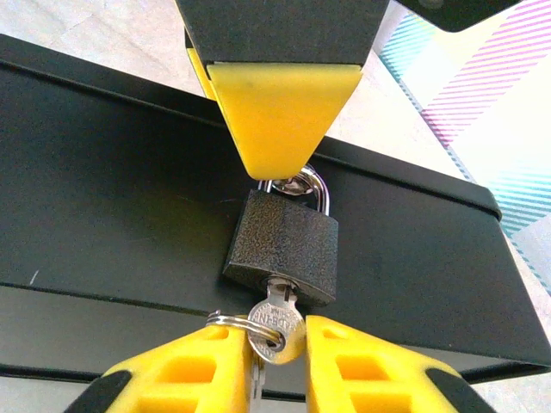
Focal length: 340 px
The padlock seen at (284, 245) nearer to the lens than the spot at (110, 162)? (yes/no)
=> yes
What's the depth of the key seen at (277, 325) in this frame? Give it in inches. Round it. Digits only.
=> 3
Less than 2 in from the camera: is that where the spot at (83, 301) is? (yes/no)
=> no
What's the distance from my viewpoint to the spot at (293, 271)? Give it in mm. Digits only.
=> 90
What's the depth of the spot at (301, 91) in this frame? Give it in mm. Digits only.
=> 75
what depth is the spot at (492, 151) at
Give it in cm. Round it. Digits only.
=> 51
